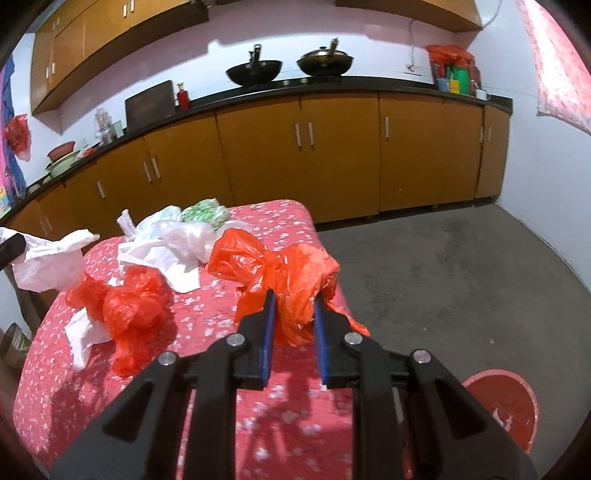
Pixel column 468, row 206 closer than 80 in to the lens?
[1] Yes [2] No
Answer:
1
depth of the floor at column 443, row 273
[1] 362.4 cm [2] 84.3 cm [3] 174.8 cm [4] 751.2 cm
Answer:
2
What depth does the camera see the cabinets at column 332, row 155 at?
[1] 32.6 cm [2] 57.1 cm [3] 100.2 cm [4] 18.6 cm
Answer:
3
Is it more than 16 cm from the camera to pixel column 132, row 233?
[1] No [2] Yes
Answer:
2
